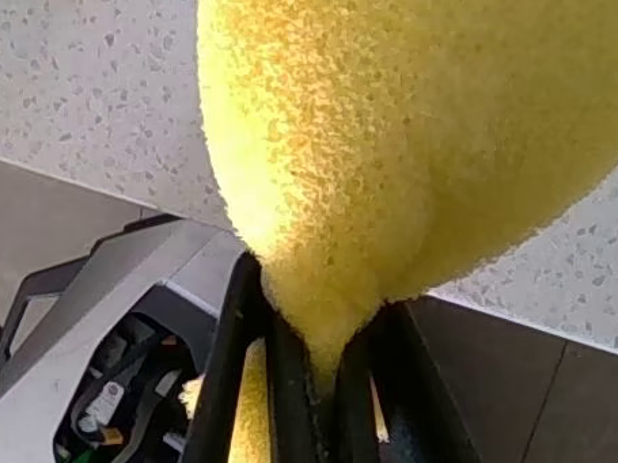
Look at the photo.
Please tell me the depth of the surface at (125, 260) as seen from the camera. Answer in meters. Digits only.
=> 1.106
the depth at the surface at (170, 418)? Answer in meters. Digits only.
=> 1.089
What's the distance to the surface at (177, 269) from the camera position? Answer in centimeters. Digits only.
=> 108.0
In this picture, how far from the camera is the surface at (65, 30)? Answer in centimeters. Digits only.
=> 31.5
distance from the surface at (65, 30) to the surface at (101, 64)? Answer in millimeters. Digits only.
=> 19
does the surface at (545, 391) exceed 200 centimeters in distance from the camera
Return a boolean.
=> false
